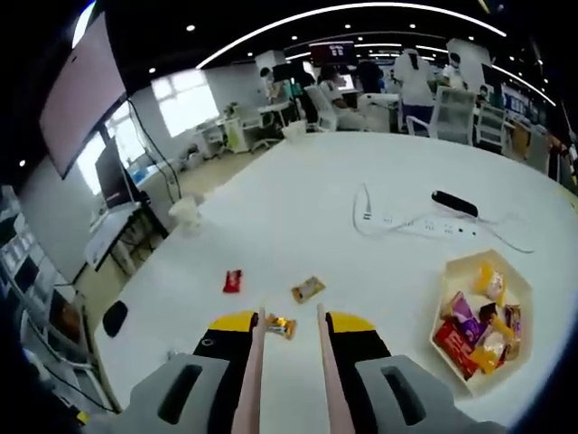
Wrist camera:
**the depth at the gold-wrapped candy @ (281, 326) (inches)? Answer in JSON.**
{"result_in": 8.8}

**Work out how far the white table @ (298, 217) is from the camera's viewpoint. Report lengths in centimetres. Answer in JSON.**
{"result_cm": 39.9}

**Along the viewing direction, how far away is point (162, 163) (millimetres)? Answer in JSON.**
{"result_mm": 1796}

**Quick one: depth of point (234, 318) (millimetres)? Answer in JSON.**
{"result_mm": 89}

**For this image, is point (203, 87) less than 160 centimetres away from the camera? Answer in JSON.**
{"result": false}

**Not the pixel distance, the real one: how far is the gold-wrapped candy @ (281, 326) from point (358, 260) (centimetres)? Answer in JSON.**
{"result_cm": 15.2}

